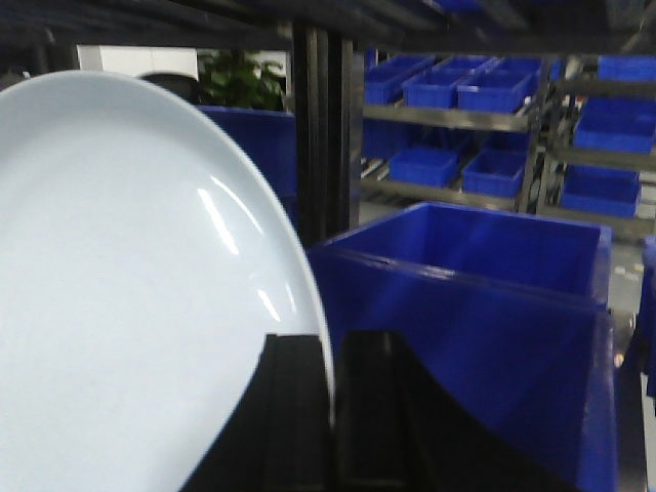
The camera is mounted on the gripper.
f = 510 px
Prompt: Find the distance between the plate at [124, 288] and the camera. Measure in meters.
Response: Depth: 0.180 m.

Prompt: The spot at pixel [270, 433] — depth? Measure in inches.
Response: I'd say 3.3 in.

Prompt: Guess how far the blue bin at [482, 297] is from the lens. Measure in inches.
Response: The depth is 21.1 in.

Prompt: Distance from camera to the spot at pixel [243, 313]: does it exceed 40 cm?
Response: no

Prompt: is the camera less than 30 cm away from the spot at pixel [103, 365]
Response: yes

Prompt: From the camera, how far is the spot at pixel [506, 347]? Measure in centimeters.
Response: Around 52.8 cm.

